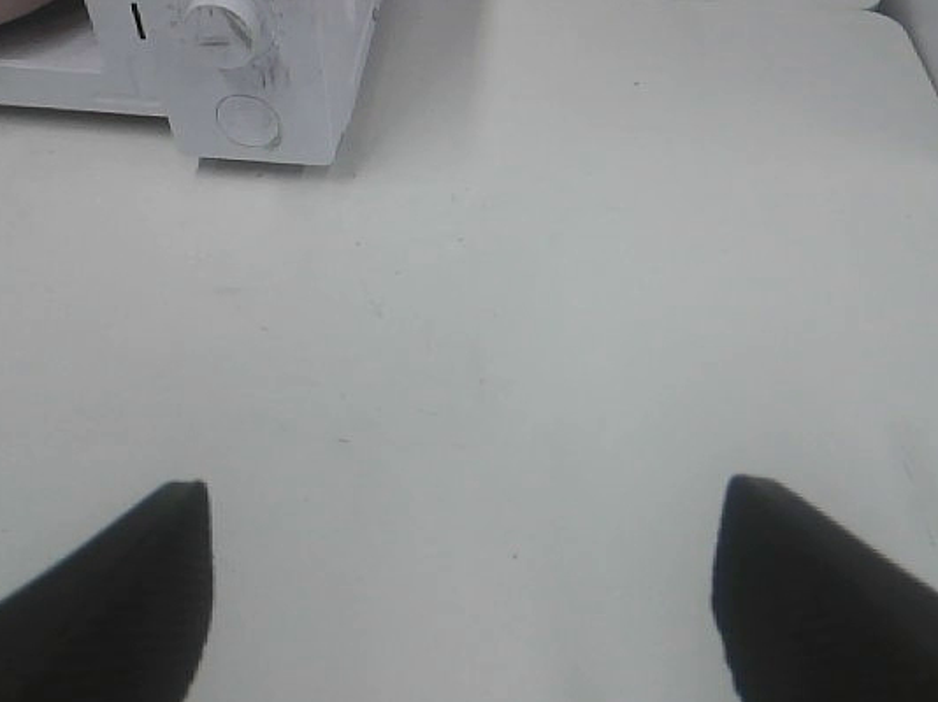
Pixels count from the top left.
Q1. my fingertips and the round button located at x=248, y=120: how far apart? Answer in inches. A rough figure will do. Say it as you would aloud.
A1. seventeen inches

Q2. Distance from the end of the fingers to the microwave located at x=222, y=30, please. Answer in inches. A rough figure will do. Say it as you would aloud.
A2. fifteen inches

